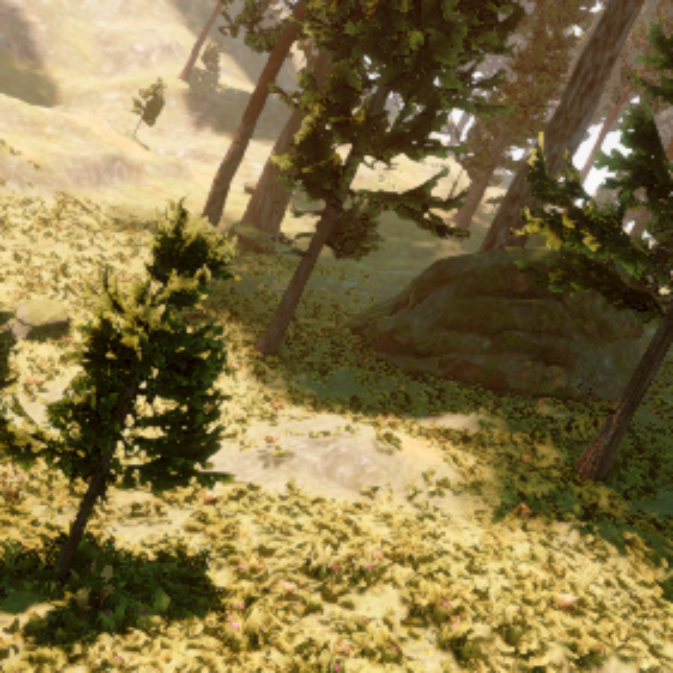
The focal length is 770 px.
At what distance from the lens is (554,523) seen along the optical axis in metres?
16.9

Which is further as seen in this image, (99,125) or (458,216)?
(458,216)

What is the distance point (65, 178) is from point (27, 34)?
33442 millimetres

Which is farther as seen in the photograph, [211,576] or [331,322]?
[331,322]

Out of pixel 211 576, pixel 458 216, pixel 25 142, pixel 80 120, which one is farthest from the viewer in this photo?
pixel 458 216

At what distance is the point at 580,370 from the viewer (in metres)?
26.0

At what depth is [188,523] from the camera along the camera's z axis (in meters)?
14.7

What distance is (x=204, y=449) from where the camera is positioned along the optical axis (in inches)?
480

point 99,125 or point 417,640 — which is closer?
point 417,640

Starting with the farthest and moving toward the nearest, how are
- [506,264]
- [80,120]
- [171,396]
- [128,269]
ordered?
[80,120] > [128,269] > [506,264] > [171,396]

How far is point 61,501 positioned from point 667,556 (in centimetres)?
1321

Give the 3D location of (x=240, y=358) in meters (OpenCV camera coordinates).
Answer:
(-3.18, 0.74, 26.53)

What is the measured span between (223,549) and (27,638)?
359cm

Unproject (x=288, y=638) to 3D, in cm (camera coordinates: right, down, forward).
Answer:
(-68, 458, 1172)

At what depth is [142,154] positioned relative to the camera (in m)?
44.4

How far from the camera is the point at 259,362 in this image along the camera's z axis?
2644 centimetres

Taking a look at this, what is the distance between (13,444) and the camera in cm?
1138

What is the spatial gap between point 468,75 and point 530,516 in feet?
53.4

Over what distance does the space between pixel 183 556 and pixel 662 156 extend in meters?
15.3

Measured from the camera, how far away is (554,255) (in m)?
26.3

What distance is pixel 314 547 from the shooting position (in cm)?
1425

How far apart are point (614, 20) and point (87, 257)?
22116 mm

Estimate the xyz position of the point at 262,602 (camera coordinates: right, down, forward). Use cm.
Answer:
(-117, 436, 1271)
